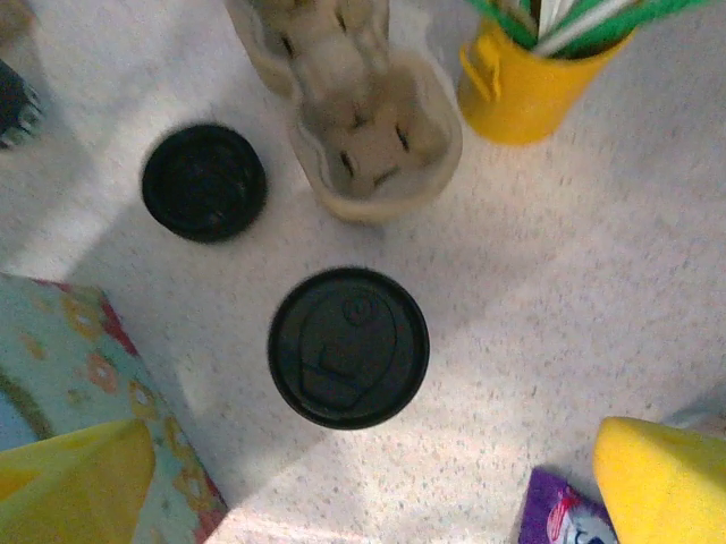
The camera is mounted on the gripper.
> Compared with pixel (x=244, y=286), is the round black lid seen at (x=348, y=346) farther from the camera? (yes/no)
no
